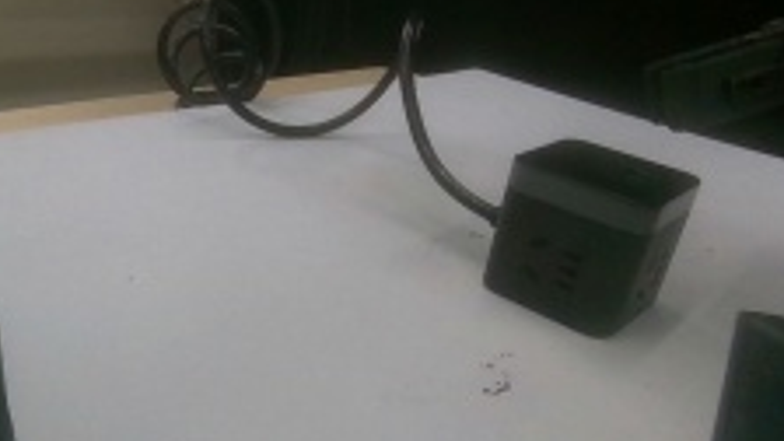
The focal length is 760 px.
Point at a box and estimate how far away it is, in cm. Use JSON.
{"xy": [589, 232], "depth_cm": 28.1}
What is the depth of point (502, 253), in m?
0.31
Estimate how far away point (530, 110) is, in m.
0.60
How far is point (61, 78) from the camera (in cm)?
156.5
